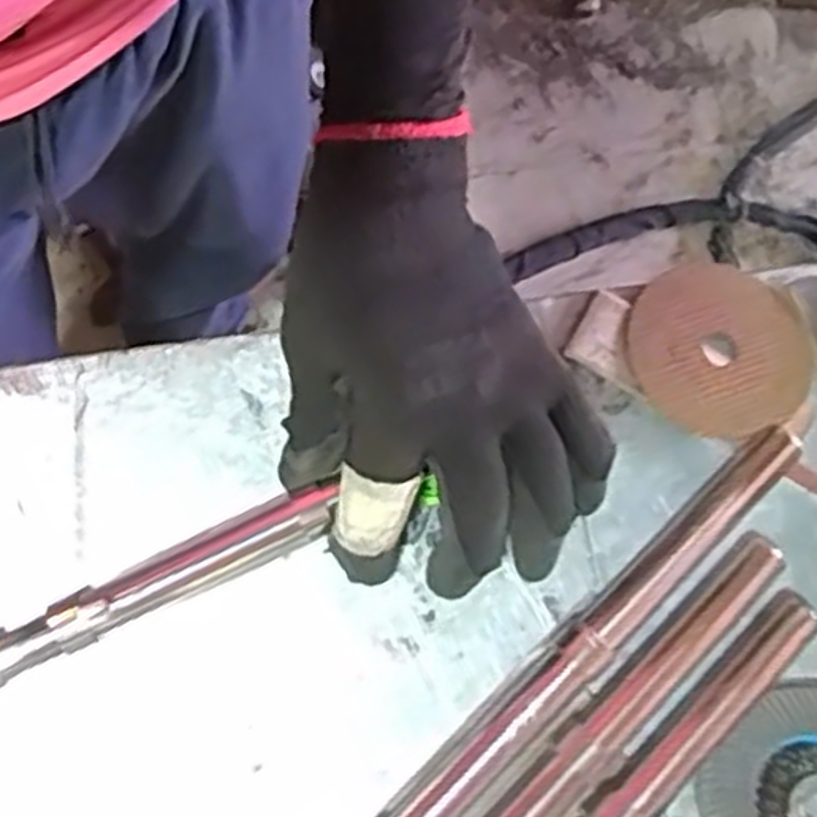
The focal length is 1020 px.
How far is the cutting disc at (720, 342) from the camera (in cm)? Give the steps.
Edge pixels: (623, 353), (816, 353)
Physical size ≈ 8.9 cm
Size in the image = 816 - 623 = 193 px
Depth = focal length · physical size / size in the image = 1020 · 8.9 / 193 = 47.0 cm
